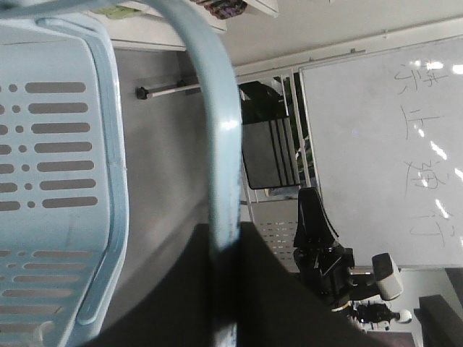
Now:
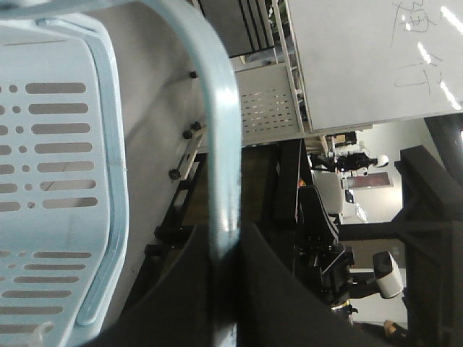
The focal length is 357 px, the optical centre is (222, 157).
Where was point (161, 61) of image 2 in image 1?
[198, 184]
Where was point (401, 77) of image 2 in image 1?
[415, 226]
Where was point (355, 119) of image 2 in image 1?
hidden
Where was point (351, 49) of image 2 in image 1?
[369, 195]
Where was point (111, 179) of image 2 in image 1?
moved
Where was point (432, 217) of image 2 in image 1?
out of view
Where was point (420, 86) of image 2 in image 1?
[434, 236]
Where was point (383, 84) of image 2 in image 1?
[398, 230]
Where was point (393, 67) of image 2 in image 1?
[407, 216]
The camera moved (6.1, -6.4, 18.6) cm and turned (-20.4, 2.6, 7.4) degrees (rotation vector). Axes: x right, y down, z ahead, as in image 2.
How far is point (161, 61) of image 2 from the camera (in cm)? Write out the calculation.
In image 1: (198, 184)
Lens distortion: small
Corrected for the turn = (198, 184) rotated by (20.4, -2.6, -7.4) degrees = (176, 58)
Shift in x = 176 - 161 = 15 px
Pixels from centre = 176 - 222 = -46 px
Depth = (focal length × move right - pixels from centre × move ahead) / shift = (357 × 6.1 - (-46) × 18.6) / 15 = (2177.7 - (-855.6)) / 15 = 3033.3 / 15 = 202.2 cm
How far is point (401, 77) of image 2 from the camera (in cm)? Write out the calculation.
In image 1: (415, 226)
Lens distortion: small
Corrected for the turn = (415, 226) rotated by (20.4, -2.6, -7.4) degrees = (395, 74)
Shift in x = 395 - 401 = -6 px, too small to triangulate
Estimated depth ≈ 169.2 cm
